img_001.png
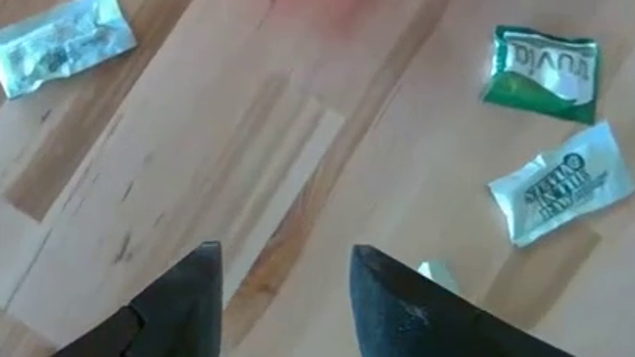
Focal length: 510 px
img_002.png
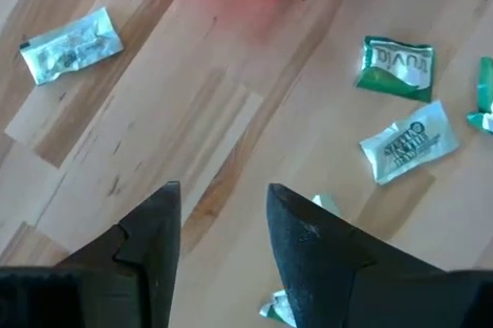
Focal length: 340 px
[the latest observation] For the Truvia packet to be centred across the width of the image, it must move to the left.
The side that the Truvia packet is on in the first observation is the right.
